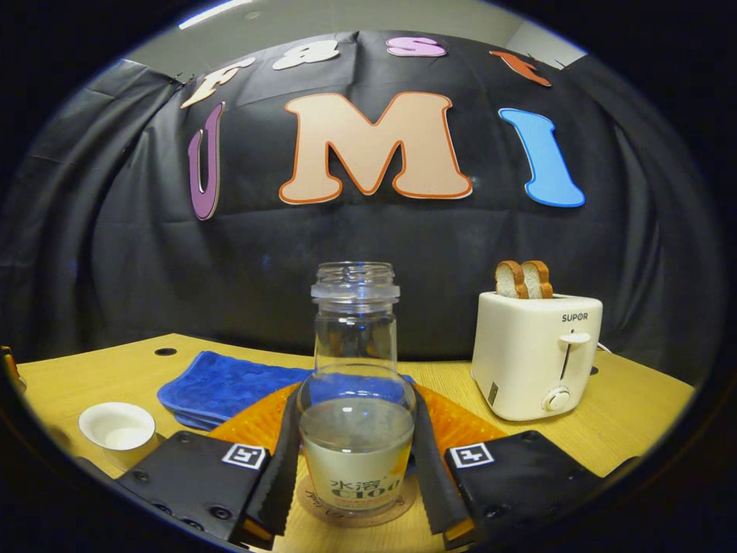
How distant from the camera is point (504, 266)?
12.31 inches

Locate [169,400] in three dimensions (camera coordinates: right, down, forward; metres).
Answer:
(-0.246, 0.173, 0.189)

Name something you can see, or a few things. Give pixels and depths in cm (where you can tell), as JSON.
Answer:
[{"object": "round coaster", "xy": [360, 519]}, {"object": "towel", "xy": [220, 383], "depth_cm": 26.5}, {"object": "teacup", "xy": [117, 424]}, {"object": "toaster", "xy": [534, 354], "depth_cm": 19.8}, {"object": "water bottle", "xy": [355, 399]}]

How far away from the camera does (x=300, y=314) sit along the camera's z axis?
0.475 meters

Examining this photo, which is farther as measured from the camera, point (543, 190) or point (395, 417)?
point (543, 190)

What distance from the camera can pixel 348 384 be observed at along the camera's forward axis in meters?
0.100

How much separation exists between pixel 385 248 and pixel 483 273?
0.613 feet

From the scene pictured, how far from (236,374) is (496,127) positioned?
71.5cm

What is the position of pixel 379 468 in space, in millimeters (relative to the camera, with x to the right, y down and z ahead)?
(7, 108, 86)

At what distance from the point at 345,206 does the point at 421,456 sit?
0.438 meters

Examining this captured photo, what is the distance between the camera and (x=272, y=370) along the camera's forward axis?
0.324 metres

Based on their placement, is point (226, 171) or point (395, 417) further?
point (226, 171)

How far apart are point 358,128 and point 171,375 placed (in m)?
0.648

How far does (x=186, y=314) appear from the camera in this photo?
0.530m

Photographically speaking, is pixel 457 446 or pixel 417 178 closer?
pixel 457 446

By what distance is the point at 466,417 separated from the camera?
0.307ft

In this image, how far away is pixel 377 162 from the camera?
0.418 m

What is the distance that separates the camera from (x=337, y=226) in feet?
1.459
